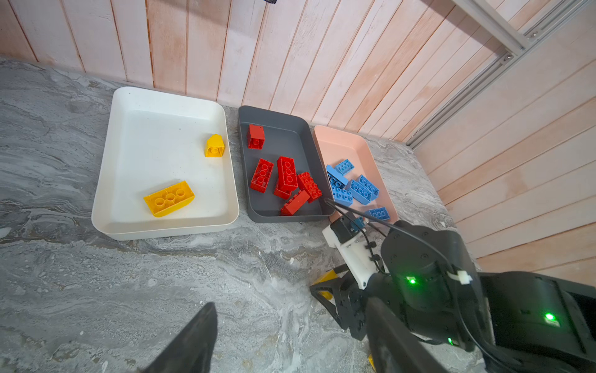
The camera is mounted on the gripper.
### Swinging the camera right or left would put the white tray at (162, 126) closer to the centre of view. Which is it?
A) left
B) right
A

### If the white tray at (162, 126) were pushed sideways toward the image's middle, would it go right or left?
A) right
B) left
A

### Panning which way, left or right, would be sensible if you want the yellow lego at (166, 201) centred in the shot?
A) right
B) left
B

